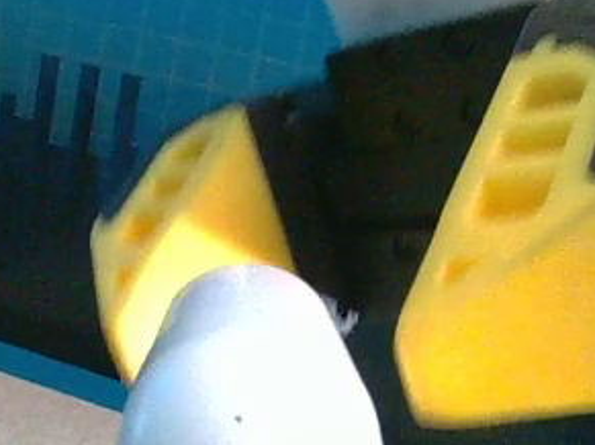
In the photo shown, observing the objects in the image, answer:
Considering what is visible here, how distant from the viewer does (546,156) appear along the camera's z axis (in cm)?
11.7

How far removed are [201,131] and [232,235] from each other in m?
0.027

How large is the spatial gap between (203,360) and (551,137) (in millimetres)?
81

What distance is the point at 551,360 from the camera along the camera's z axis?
0.352ft

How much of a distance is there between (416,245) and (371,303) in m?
0.023

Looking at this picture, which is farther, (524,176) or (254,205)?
(254,205)

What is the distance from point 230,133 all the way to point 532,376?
0.087 m

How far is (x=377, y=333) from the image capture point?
2.401 ft

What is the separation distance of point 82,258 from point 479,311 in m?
0.724

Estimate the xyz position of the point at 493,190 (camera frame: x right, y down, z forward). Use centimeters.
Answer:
(2.8, -0.5, 11.8)

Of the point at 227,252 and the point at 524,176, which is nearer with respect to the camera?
the point at 524,176

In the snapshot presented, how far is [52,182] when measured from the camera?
776 millimetres

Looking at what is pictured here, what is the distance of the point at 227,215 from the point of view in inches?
6.55

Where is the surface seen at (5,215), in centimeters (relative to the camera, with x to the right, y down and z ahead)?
(-30.0, -0.7, 79.4)

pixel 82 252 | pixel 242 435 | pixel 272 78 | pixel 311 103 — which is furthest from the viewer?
pixel 82 252

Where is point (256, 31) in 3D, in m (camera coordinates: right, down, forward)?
(-0.037, -0.169, 0.706)

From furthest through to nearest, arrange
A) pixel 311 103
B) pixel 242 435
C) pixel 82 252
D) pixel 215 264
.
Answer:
1. pixel 82 252
2. pixel 311 103
3. pixel 215 264
4. pixel 242 435

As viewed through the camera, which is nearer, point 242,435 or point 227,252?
point 242,435

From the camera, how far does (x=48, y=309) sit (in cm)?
80.5

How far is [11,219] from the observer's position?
0.793 m

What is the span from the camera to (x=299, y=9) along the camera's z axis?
69.4 centimetres

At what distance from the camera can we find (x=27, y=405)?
70.1cm
